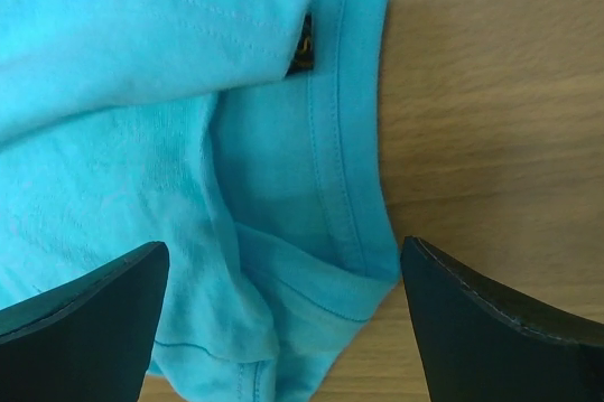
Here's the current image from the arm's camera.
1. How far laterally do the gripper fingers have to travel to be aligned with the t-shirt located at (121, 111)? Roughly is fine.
Left 55 millimetres.
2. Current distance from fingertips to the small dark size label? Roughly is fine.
62 millimetres.
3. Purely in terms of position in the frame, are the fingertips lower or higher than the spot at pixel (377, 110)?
Lower.
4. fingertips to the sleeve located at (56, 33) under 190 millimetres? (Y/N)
Y.
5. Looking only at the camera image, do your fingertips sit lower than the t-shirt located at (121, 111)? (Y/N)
Y.
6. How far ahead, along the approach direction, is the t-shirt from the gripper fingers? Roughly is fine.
38 millimetres.
